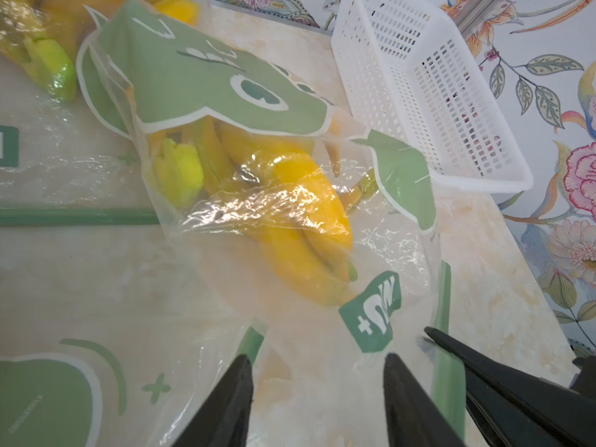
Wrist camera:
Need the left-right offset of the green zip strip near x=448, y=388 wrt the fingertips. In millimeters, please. right: 60 mm
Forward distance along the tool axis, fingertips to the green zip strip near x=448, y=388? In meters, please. ~0.018 m
